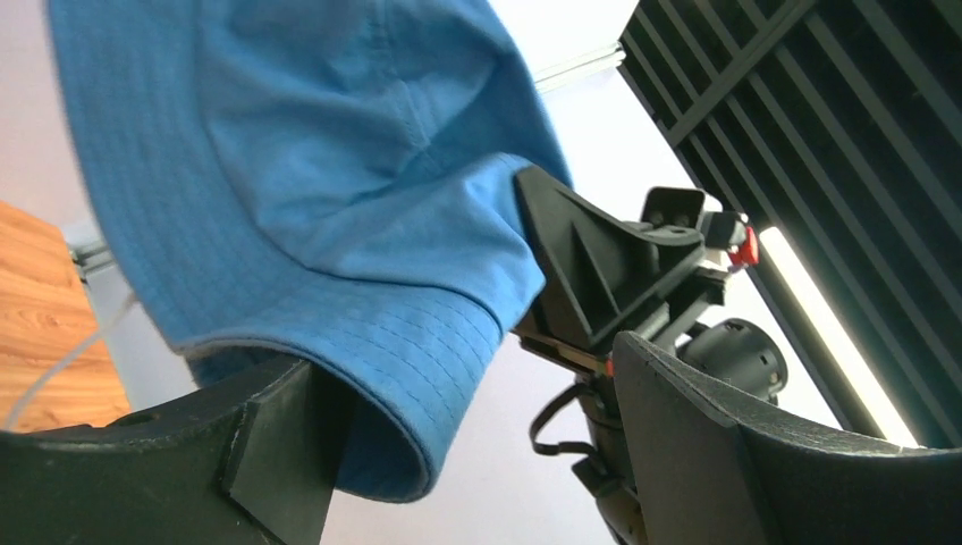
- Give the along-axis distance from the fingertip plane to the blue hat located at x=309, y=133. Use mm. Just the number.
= 64
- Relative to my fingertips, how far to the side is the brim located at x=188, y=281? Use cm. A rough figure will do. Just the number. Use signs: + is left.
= 9
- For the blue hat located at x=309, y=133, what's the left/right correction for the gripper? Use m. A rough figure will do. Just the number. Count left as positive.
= 0.06
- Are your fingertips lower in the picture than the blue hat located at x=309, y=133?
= yes
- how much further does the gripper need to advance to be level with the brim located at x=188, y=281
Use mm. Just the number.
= 11
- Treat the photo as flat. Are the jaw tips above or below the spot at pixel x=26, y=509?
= above
